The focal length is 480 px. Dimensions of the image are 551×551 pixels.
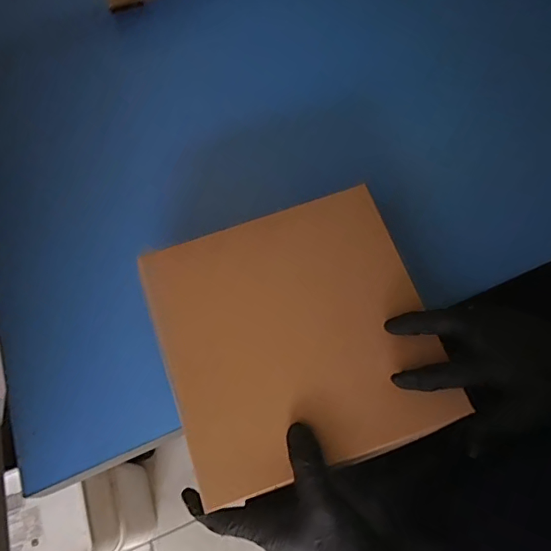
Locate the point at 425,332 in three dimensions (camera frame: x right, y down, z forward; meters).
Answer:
(0.120, 0.046, 0.381)

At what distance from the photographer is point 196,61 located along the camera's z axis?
0.635 metres

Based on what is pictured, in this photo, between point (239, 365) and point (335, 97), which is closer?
point (239, 365)

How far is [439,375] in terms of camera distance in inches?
14.43

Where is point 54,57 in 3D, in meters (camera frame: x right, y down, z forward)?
(-0.305, -0.301, 0.658)

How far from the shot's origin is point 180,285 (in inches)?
16.43

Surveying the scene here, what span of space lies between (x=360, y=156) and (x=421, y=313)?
30.8cm

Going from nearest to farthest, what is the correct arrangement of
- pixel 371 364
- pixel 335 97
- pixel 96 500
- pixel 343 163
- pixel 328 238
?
pixel 371 364
pixel 328 238
pixel 335 97
pixel 343 163
pixel 96 500

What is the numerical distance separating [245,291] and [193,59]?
1.252ft

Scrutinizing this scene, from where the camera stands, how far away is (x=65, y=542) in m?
0.778

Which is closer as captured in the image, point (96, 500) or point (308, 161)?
point (308, 161)

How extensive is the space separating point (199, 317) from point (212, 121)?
0.380 meters

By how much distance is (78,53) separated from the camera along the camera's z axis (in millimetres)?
659

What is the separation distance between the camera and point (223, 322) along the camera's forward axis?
0.405m

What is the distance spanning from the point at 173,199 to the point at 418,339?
0.501 m

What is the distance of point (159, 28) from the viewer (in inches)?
24.72

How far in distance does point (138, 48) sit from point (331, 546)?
62.9 cm

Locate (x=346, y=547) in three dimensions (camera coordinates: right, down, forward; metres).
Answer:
(0.049, 0.186, 0.326)

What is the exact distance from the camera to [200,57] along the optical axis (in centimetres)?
63.0

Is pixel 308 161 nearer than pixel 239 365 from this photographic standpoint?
No

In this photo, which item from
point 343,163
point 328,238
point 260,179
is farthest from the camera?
point 260,179

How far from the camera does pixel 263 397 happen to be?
1.269 ft

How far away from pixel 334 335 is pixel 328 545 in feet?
0.501
